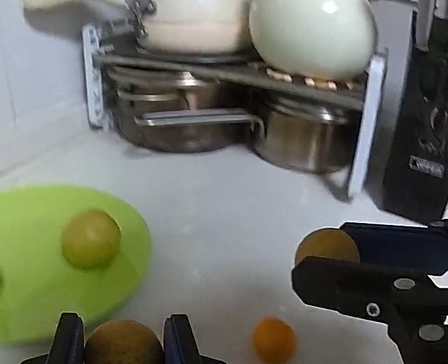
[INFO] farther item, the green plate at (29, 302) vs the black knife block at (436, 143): black knife block
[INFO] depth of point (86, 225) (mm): 321
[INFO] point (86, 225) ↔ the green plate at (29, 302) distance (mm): 80
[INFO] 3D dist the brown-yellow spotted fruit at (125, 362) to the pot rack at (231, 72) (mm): 412
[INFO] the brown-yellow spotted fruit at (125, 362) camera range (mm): 109
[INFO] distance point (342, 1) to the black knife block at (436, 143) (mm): 184
